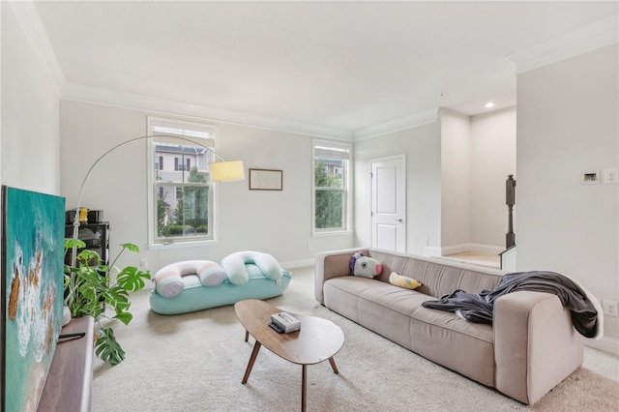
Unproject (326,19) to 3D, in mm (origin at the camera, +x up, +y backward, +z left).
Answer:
(1412, -2279, -128)

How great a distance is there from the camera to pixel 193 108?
4320 mm

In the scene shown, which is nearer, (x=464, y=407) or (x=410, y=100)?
(x=464, y=407)

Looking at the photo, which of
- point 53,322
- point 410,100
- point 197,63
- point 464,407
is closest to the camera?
point 53,322

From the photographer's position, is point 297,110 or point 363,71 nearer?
point 363,71

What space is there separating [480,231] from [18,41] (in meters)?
5.97

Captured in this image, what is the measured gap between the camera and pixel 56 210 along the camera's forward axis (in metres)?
1.47

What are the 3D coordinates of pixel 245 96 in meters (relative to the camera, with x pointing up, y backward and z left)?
(1.44, -3.94, 0.84)

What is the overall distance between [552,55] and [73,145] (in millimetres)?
5101

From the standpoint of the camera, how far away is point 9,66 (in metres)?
1.83

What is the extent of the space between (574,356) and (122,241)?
15.2 ft

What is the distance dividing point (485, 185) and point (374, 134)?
207 cm

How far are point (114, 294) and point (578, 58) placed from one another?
4274mm

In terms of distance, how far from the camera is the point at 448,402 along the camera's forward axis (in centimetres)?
178

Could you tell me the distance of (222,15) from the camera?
2.24 metres

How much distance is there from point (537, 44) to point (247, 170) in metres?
3.83

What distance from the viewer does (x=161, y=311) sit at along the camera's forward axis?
3.11 meters

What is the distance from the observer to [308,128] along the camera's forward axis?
5445 mm

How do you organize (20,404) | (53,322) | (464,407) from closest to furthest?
1. (20,404)
2. (53,322)
3. (464,407)

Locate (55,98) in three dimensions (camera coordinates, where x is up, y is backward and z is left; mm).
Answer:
(1182, -3293, 2782)

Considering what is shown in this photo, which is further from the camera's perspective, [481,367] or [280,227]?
[280,227]

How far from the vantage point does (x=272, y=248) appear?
201 inches
